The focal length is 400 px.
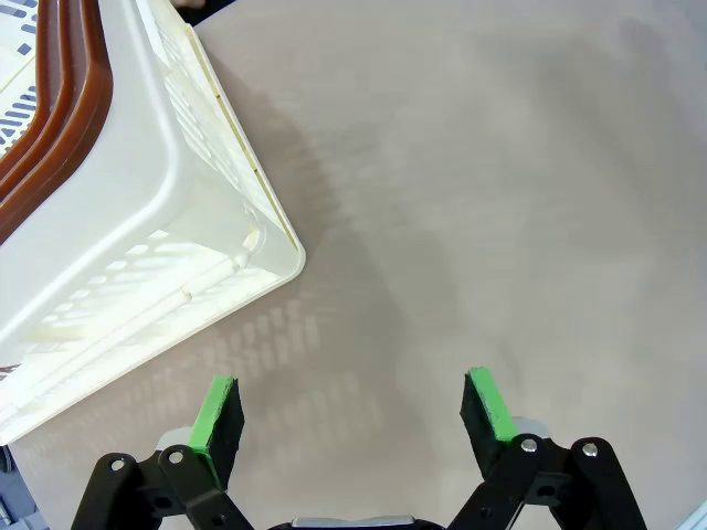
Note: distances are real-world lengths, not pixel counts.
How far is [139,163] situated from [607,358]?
0.919 feet

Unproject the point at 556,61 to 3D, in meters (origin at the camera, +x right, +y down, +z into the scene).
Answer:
(0.162, -0.167, 0.258)

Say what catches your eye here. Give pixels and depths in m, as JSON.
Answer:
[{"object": "basket", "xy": [166, 221], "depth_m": 0.100}]

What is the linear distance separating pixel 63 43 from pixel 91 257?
0.056m

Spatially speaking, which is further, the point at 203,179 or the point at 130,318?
the point at 130,318

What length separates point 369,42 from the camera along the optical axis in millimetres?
276

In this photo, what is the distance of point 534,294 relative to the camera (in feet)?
0.792

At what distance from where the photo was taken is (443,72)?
26.6cm

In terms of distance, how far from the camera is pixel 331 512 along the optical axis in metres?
0.239

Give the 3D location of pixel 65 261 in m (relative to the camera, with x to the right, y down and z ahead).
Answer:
(-0.076, -0.003, 0.087)

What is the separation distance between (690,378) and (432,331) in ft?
0.701

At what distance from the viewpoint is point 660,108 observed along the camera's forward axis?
244mm

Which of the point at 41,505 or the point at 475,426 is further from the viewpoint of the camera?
the point at 41,505

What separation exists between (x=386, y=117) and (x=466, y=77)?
0.230ft

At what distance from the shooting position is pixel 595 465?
79 millimetres

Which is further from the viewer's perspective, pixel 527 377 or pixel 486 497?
pixel 527 377

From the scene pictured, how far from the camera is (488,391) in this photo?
0.118 metres

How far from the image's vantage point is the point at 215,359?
259mm
